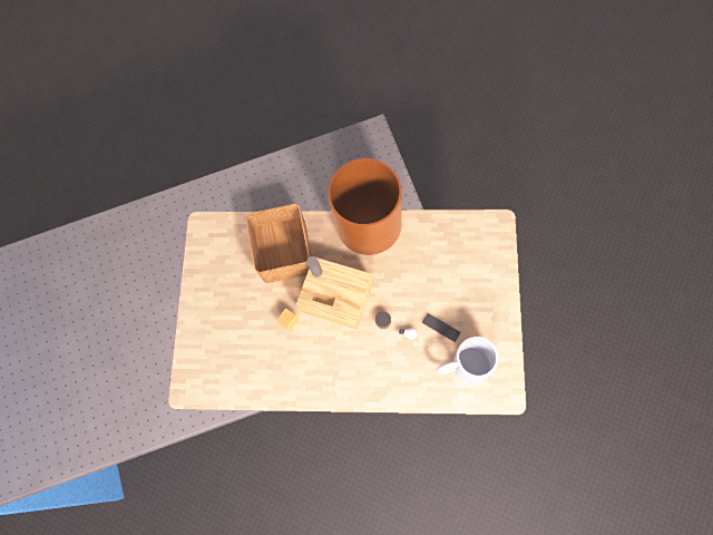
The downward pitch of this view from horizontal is 72°.
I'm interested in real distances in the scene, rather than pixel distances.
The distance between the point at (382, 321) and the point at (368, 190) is 27.2 centimetres.
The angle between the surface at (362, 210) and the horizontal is 0°.
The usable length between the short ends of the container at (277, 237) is 12.1 centimetres.
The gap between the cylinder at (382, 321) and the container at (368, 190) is 12.3 centimetres.
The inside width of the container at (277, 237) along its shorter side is 10.3 centimetres.
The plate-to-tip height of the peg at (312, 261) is 6.4 centimetres.
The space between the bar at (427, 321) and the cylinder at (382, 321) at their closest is 5.9 centimetres.
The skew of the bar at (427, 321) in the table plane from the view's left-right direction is 32°.
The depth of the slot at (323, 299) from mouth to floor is 2.1 centimetres.
